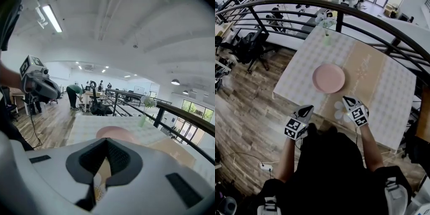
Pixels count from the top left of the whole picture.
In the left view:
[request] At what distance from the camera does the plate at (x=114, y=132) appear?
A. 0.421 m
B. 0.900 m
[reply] A.
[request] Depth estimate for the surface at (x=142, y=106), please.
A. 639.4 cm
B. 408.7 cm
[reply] B.
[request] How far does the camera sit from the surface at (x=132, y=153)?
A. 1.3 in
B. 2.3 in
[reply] B.
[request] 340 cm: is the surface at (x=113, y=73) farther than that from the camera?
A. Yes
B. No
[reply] A.
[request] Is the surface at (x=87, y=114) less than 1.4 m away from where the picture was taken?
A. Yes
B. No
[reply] B.
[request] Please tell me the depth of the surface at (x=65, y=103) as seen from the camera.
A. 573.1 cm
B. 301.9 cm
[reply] B.
